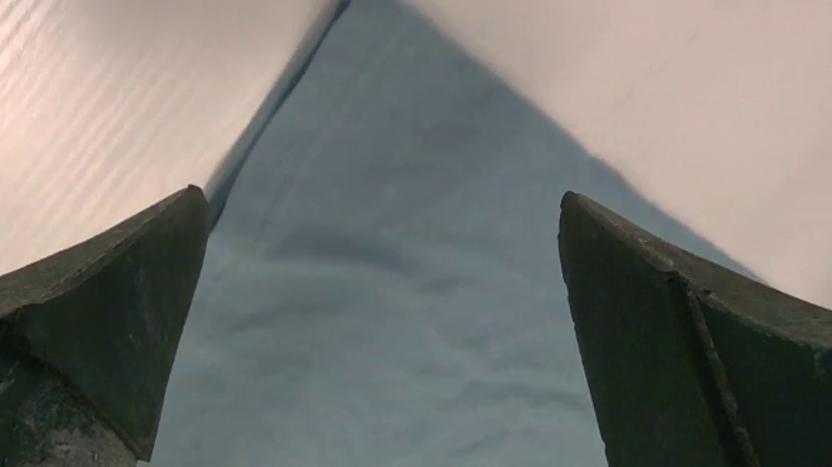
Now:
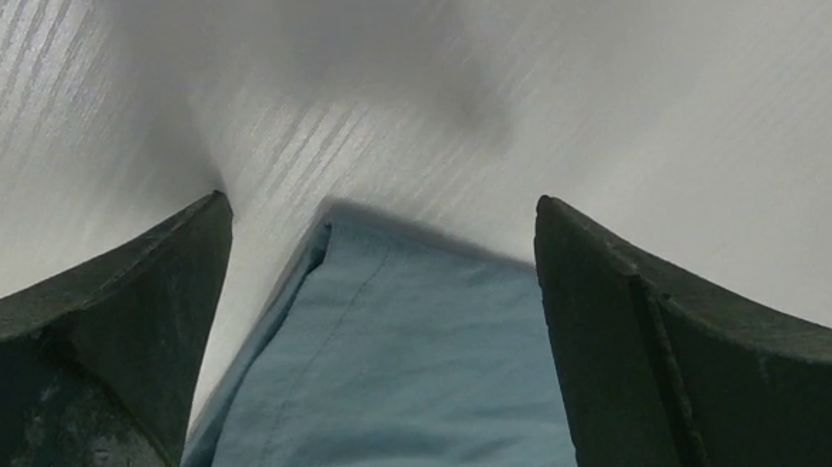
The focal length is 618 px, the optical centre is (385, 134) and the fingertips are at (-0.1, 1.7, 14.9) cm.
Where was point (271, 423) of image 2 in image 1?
[273, 195]
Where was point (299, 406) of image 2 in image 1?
[297, 185]
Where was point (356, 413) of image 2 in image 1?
[345, 205]
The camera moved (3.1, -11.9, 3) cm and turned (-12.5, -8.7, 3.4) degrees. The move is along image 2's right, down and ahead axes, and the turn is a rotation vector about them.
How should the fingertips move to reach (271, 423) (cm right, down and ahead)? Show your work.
Match in image 1: (273, 195)
Lens distortion: small
Corrected for the turn = (273, 195) rotated by (12.5, 8.7, -3.4) degrees = (368, 63)
Shift in y = 63 - 423 = -360 px
Pixels from centre = 63 - 134 = -71 px
Depth = (focal length × move down - pixels from centre × move ahead) / shift = (618 × (-11.9) - (-71) × 3) / (-360) = (-7354.2 - (-213)) / (-360) = -7141.2 / (-360) = 19.8 cm
Right of the camera = (x - centre x) × depth / focal length = (271 - 385) × 19.8 / 618 = -3.7 cm
Down from the camera = (y - centre y) × depth / focal length = (423 - 134) × 19.8 / 618 = 9.3 cm
From the fingertips = (right, down, depth) - fingertips = (-3.7, 9.3, 19.8) - (-0.1, 1.7, 14.9) = (-3.6, 7.6, 4.9) cm
Would closing now pinch that exact spot? no
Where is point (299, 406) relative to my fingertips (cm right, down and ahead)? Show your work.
Match in image 1: (297, 185)
Lens distortion: small
Corrected for the turn = (297, 185) rotated by (12.5, 8.7, -3.4) degrees = (391, 52)
Shift in y = 52 - 406 = -354 px
Pixels from centre = 52 - 134 = -82 px
Depth = (focal length × move down - pixels from centre × move ahead) / shift = (618 × (-11.9) - (-82) × 3) / (-354) = (-7354.2 - (-246)) / (-354) = -7108.2 / (-354) = 20.1 cm
Right of the camera = (x - centre x) × depth / focal length = (299 - 385) × 20.1 / 618 = -2.8 cm
Down from the camera = (y - centre y) × depth / focal length = (406 - 134) × 20.1 / 618 = 8.8 cm
From the fingertips = (right, down, depth) - fingertips = (-2.8, 8.8, 20.1) - (-0.1, 1.7, 14.9) = (-2.7, 7.1, 5.2) cm
Would closing now pinch that exact spot? no
